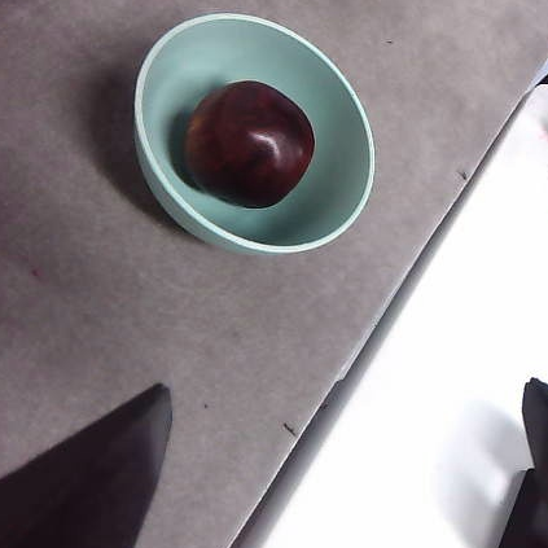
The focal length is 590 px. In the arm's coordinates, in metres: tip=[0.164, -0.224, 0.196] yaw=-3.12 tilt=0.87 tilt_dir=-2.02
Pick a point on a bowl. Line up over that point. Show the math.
Bowl: at (346, 139)
Going straight down, the gripper lands at: (168, 453)
Offset right in the picture: about 0.067 m
Offset up in the picture: about 0.159 m
Picture right, in the arm's axes = (cos(yaw), sin(yaw)) = (cos(-3.12), sin(-3.12)) = (-1.000, -0.022)
Picture up, in the arm's axes = (-sin(yaw), cos(yaw)) = (0.022, -1.000)
Move = offset right * picture right + offset up * picture up = 0.067 * (-1.000, -0.022) + 0.159 * (0.022, -1.000) = (-0.064, -0.160) m
New position = tip + move = (0.164, -0.224) + (-0.064, -0.160) = (0.100, -0.384) m
Distance to move = sqrt((-0.064)^2 + (-0.160)^2) = 0.172 m
Lined up already (within 0.02 m)? 0.172 >= 0.02, so no
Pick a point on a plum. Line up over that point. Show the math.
Plum: at (250, 144)
Going straight down, the gripper lands at: (168, 453)
Offset right in the picture: about 0.010 m
Offset up in the picture: about 0.131 m
Picture right, in the arm's axes = (cos(yaw), sin(yaw)) = (cos(-3.12), sin(-3.12)) = (-1.000, -0.022)
Picture up, in the arm's axes = (-sin(yaw), cos(yaw)) = (0.022, -1.000)
Move = offset right * picture right + offset up * picture up = 0.010 * (-1.000, -0.022) + 0.131 * (0.022, -1.000) = (-0.007, -0.131) m
New position = tip + move = (0.164, -0.224) + (-0.007, -0.131) = (0.157, -0.355) m
Distance to move = sqrt((-0.007)^2 + (-0.131)^2) = 0.131 m
Lined up already (within 0.02 m)? 0.131 >= 0.02, so no
